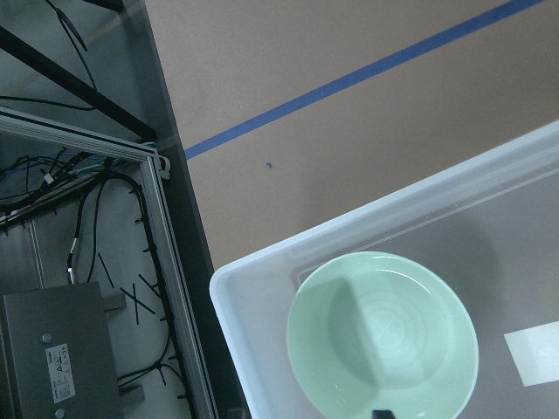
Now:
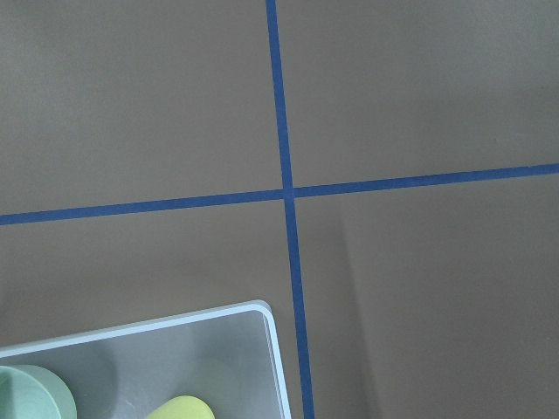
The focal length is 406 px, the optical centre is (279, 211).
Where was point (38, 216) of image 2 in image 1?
[331, 87]
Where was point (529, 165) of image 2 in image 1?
out of view
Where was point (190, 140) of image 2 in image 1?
out of view
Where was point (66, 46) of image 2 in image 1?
out of view
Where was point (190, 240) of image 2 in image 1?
[557, 45]
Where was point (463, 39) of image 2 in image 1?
out of view
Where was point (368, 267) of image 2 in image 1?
out of view
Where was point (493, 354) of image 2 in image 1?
out of view
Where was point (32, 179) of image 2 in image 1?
[313, 48]
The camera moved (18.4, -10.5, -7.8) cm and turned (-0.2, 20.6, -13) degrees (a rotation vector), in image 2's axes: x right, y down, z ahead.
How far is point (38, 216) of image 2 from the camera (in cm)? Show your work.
Match in image 1: (331, 87)
Lens distortion: small
With the camera's turn undone = (331, 87) rotated by (0.2, -20.6, 13) degrees = (212, 83)
Parallax in x = 212 − 38 = 174 px
Pixels from centre = 212 − 279 = -67 px
Depth = (focal length × move right − pixels from centre × move ahead) ÷ parallax = (406 × 18.4 − (-67) × (-7.8)) ÷ 174 = (7470.4 − 522.6) ÷ 174 = 6947.8 ÷ 174 = 39.9 cm
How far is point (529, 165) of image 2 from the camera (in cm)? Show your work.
Match in image 1: out of view, so can't triangulate
Depth ≈ 39.0 cm
